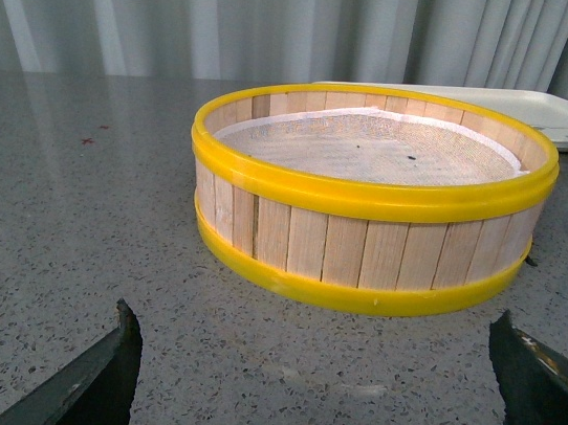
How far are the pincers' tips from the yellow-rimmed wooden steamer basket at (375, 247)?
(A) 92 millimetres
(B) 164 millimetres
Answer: A
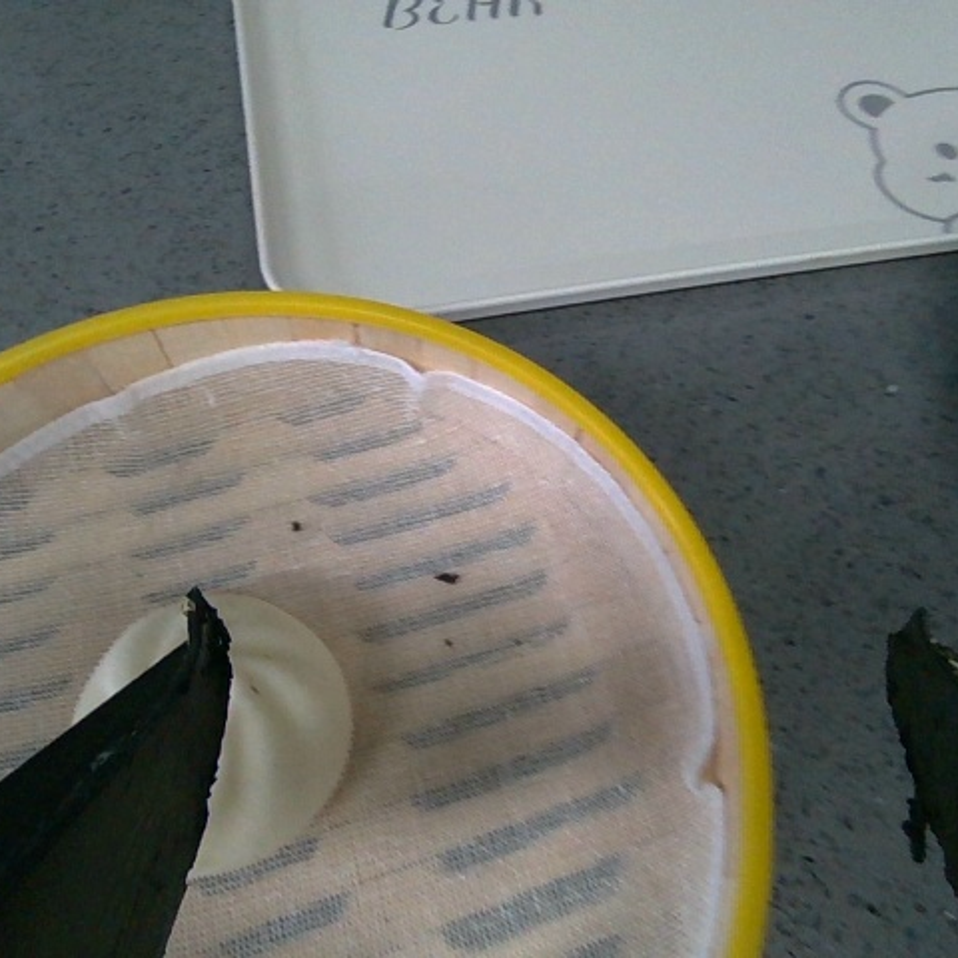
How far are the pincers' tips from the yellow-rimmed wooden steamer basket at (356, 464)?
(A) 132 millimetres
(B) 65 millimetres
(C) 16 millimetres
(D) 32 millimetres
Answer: A
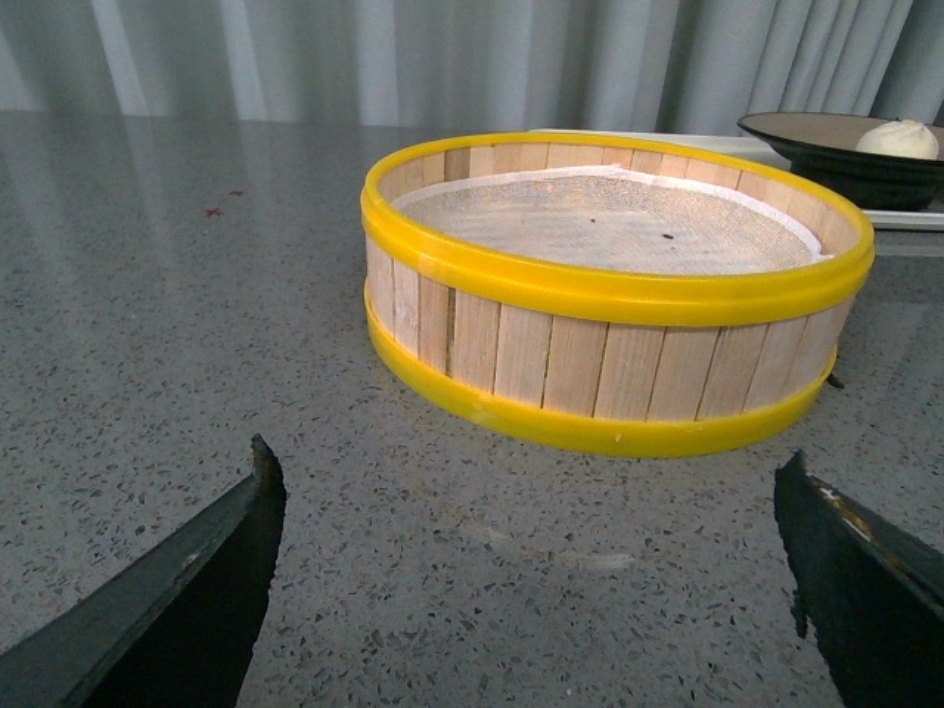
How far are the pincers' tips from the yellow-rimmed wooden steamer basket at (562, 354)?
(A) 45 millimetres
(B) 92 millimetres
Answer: B
